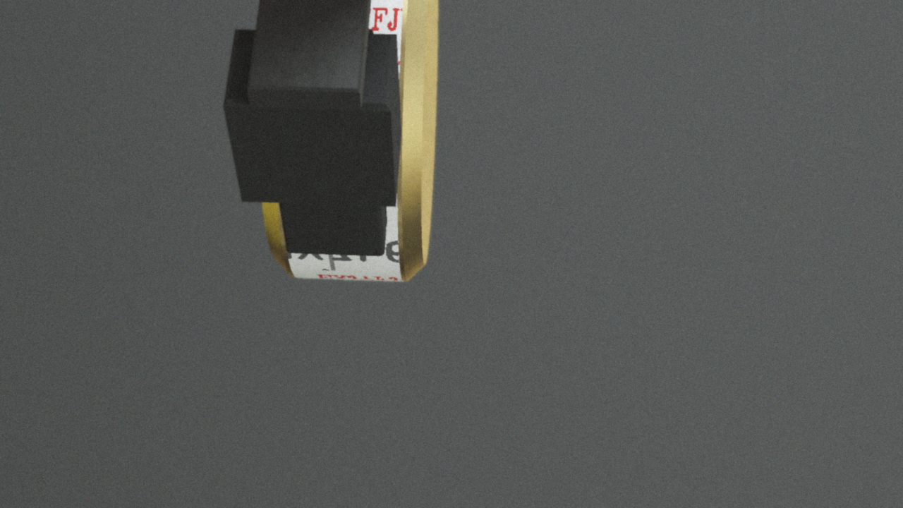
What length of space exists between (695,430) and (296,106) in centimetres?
38.6

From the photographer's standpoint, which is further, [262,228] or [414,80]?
[262,228]

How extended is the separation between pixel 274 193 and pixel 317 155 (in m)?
0.015

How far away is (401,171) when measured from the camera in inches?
13.26

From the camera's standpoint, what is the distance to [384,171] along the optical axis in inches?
11.45

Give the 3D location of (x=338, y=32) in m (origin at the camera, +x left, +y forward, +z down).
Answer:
(0.020, 0.276, -0.039)

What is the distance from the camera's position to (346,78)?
27.1cm

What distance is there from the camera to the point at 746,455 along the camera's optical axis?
620mm

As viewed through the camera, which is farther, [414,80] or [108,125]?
[108,125]

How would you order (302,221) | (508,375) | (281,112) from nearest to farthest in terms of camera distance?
(281,112)
(302,221)
(508,375)

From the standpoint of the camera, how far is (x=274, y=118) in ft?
0.914

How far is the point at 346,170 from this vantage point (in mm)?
291

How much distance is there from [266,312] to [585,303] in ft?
0.435

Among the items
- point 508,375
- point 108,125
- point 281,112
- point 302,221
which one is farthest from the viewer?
point 108,125

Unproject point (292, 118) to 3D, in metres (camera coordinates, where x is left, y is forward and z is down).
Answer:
(0.028, 0.278, -0.024)

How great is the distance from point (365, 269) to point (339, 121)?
0.283 feet

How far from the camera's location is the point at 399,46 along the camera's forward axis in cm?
33.3

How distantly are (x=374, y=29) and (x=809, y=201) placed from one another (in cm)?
39.6

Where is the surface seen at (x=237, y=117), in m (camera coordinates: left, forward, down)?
(0.038, 0.279, -0.024)

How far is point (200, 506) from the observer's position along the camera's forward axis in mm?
608

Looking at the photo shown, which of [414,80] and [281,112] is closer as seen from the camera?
[281,112]

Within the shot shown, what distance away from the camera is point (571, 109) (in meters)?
0.718

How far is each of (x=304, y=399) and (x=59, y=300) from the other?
11.4 centimetres
